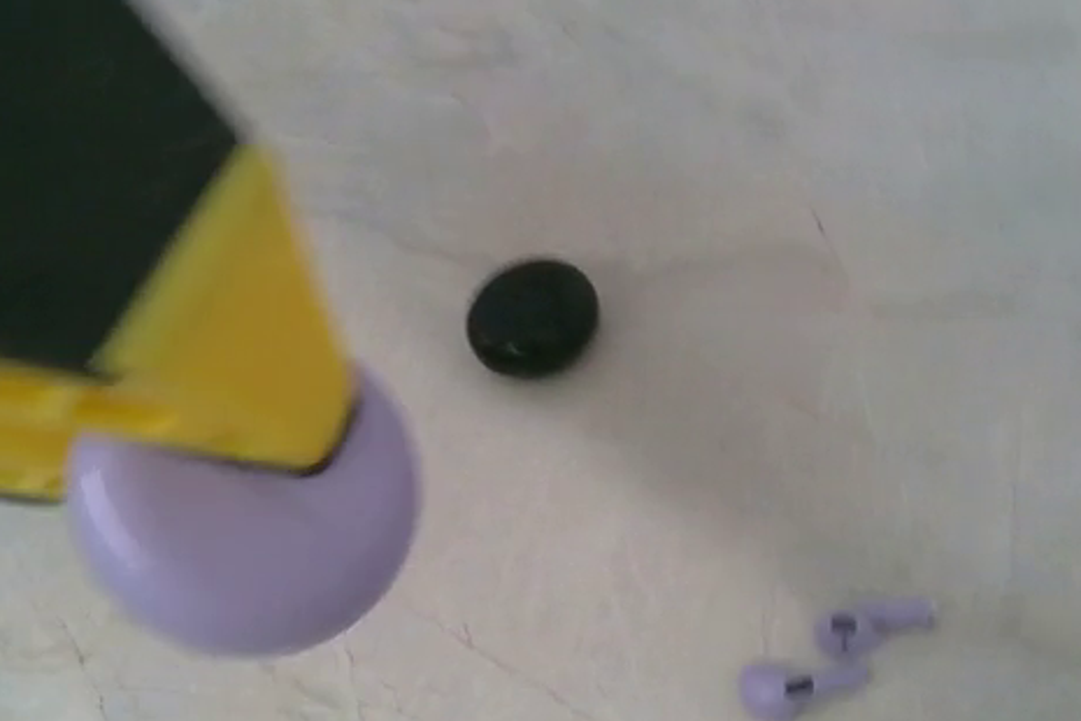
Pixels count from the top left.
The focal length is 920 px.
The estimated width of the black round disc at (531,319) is 4.7 cm.
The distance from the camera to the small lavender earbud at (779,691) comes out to 23.6 cm.
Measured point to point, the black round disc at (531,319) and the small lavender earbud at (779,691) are 15.3 cm apart.
